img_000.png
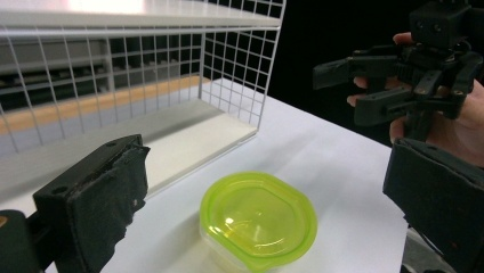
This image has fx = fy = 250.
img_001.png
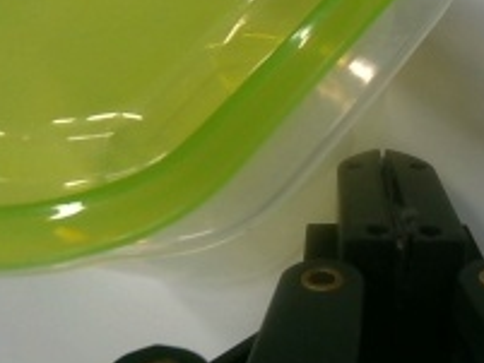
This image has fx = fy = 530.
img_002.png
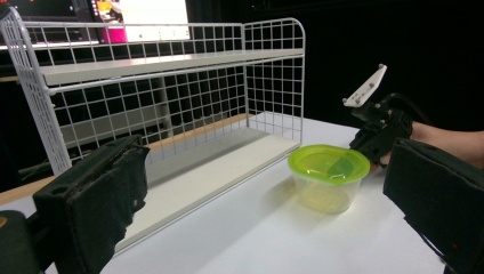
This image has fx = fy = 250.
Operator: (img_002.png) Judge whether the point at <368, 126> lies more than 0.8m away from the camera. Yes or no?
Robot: No.
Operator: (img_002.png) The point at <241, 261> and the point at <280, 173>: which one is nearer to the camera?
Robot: point at <241, 261>
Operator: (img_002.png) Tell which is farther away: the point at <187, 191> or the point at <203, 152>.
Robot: point at <203, 152>
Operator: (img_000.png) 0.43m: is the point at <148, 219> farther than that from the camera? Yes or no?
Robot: No.
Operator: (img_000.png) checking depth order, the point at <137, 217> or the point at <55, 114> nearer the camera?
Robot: point at <137, 217>
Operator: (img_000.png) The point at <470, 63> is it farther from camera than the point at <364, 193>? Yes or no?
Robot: No.
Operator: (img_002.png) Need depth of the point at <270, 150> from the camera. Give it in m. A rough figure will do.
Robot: 0.49
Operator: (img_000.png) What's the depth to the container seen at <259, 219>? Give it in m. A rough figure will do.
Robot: 0.23
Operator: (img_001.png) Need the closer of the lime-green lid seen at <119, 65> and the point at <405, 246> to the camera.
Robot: point at <405, 246>
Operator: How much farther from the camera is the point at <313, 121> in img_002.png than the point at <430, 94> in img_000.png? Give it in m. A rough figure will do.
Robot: 0.49
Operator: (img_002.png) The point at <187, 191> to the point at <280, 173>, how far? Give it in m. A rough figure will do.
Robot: 0.16
